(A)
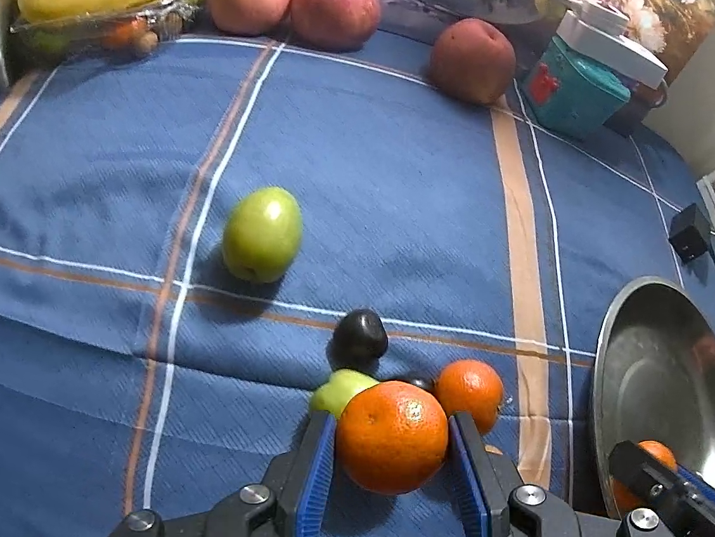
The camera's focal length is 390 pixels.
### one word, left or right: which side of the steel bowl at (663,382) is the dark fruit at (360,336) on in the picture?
left

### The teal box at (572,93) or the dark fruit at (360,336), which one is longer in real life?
teal box

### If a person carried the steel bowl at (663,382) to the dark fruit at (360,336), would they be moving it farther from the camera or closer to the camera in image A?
closer

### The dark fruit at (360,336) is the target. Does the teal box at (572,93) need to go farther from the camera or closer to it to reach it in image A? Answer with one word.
closer

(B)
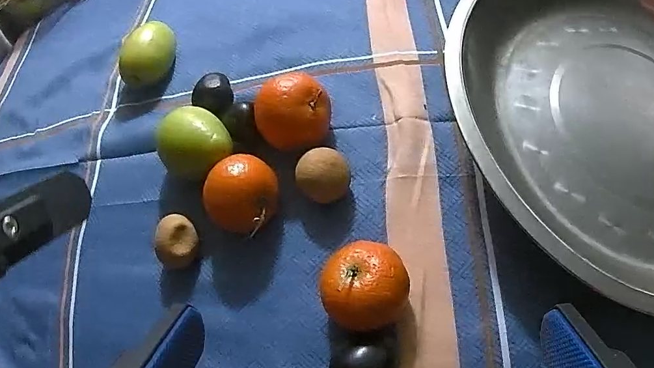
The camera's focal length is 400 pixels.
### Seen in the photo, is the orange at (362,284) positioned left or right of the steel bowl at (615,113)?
left

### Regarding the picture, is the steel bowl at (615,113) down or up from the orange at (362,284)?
up

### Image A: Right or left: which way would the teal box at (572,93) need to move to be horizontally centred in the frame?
left

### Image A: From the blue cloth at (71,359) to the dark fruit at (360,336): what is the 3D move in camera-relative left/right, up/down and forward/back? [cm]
14.6 to the right, 1.2 up and 3.7 forward

